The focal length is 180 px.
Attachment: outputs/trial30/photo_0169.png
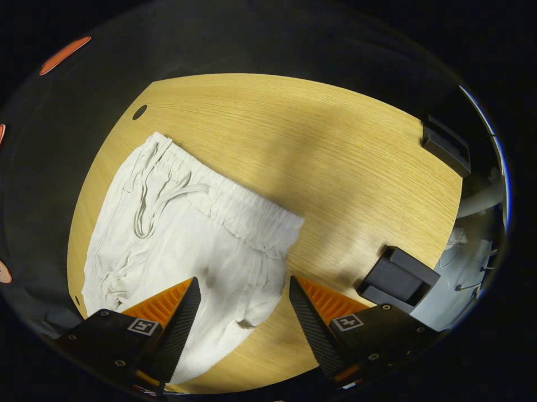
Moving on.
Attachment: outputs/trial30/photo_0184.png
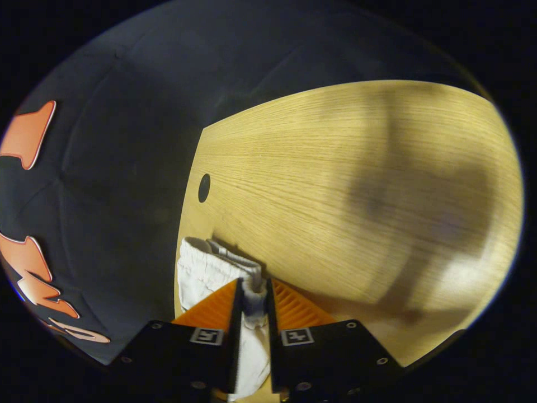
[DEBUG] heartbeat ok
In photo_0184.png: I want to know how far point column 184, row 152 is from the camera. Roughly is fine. 39 cm
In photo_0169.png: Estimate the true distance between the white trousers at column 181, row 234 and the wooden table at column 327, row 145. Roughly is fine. 18 cm
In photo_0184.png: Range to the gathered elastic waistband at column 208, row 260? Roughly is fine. 16 cm
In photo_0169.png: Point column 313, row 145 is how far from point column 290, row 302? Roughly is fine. 18 cm
